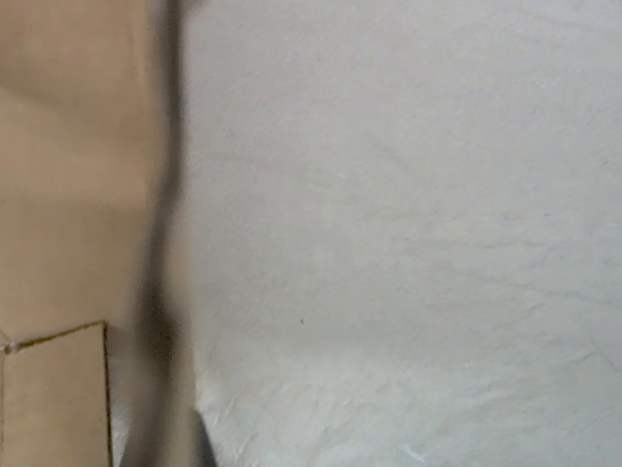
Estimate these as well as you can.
1. Is point <261, 61> less than 4in from the camera?
nope
2. Estimate the real-world distance between point <430, 358> and point <361, 300>. Measure in inches.
0.9in
3. Estimate the distance from the camera to point <361, 300>. Measure in inches.
7.8in
4. Between point <417, 434> and point <13, 383>, which is nearer the lens?
point <13, 383>
